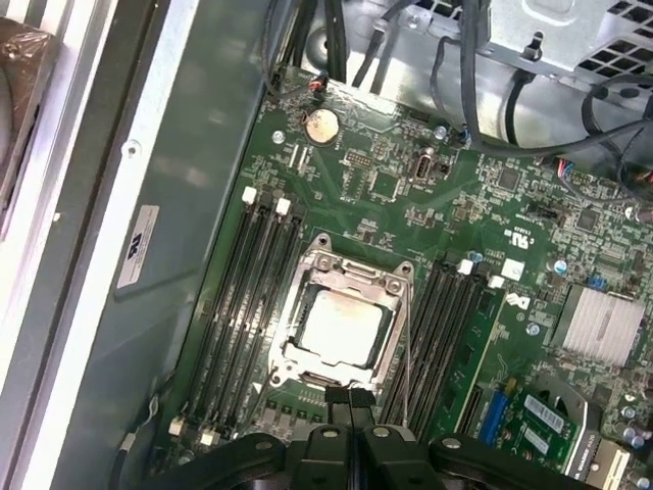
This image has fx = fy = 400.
In camera coordinates, the cpu at (342, 325) has a depth of twenty-five centimetres.
In camera coordinates, the point at (208, 459) has a depth of ten centimetres.
In camera coordinates, the socket at (354, 272) has a depth of twenty-five centimetres.
In camera coordinates, the point at (123, 278) has a depth of fourteen centimetres.
In camera coordinates, the point at (195, 448) has a depth of twenty-six centimetres.
In camera coordinates, the point at (387, 152) has a depth of twenty-six centimetres.
In this image, the point at (646, 293) is behind the point at (303, 461) by roughly seventeen centimetres.
From the look of it, the point at (313, 353) is twenty-six centimetres from the camera.
